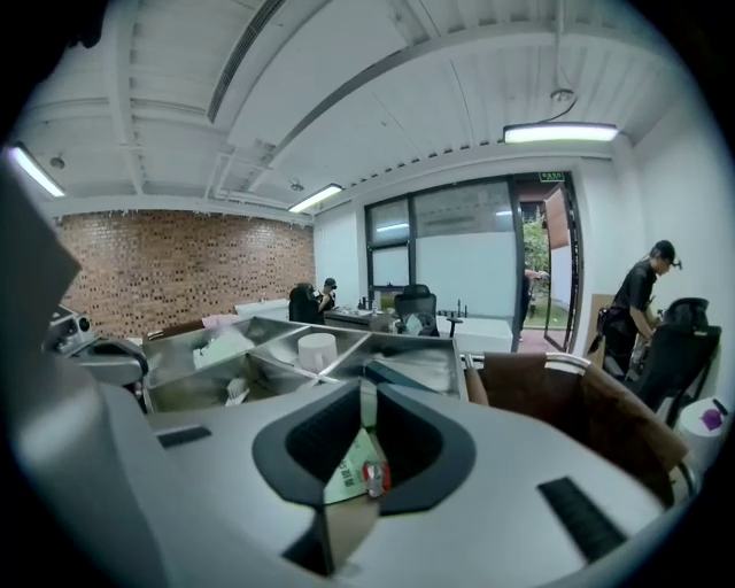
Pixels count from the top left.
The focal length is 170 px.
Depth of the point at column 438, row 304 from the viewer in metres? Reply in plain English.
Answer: In this image, the depth of the point at column 438, row 304 is roughly 2.59 m.
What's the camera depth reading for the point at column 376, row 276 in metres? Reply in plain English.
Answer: The camera is separated from the point at column 376, row 276 by 3.14 m.
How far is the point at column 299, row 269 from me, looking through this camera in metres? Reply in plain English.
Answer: The camera is separated from the point at column 299, row 269 by 3.43 m.
